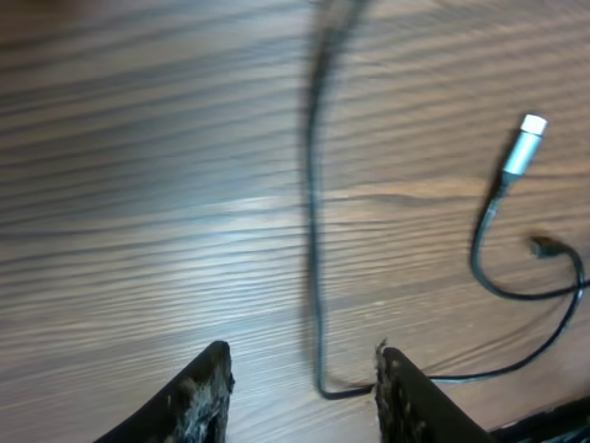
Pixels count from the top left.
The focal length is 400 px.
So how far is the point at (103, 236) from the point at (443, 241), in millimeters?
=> They're about 167 mm apart.
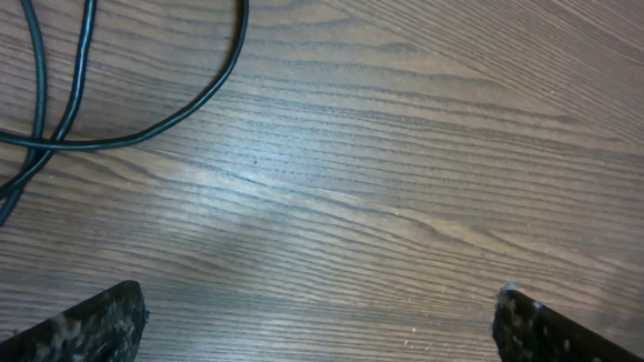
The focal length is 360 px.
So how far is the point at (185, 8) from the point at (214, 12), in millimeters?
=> They're about 16 mm apart.
